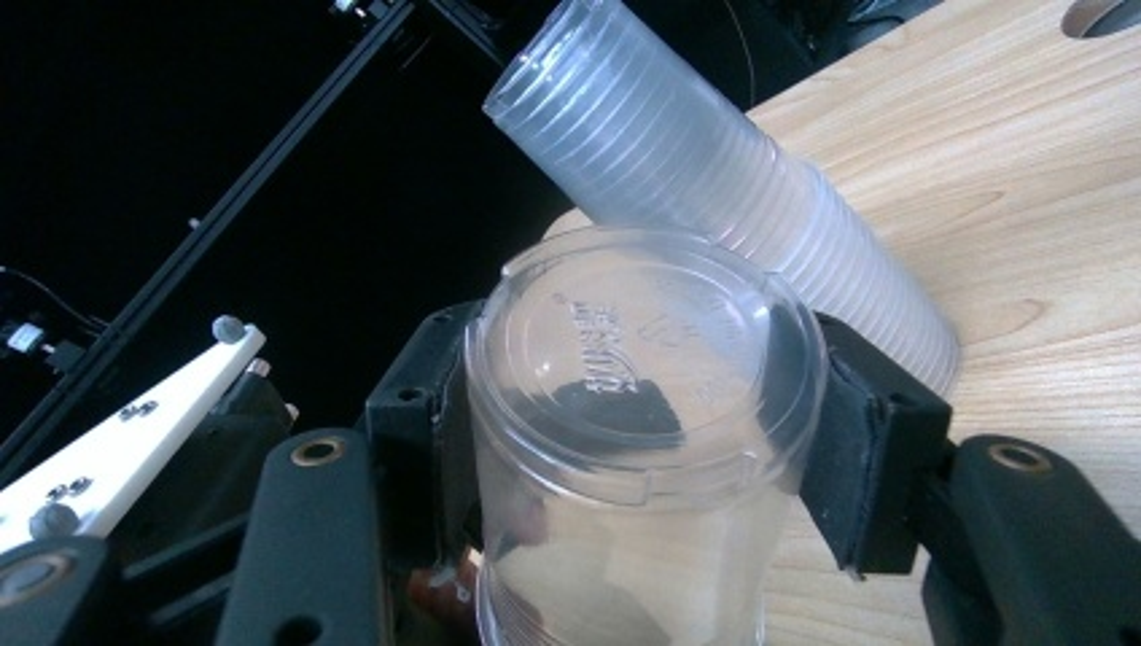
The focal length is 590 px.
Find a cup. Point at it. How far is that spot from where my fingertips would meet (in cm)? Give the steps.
Where the fingertips would meet: at (615, 356), depth ≈ 11.2 cm
Cup: at (644, 345), depth ≈ 9.1 cm
Forward = object depth - fingertip depth = 9.1 - 11.2 = -2.1 cm
Right of the fingertips ≈ 0.3 cm
Down from the fingertips ≈ -0.3 cm
Distance = √(forward² + right² + down²) = √((-2.1)² + 0.3² + (-0.3)²) = 2.1 cm
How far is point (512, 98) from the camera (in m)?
0.167
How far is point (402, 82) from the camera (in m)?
1.089
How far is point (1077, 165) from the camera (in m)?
0.226
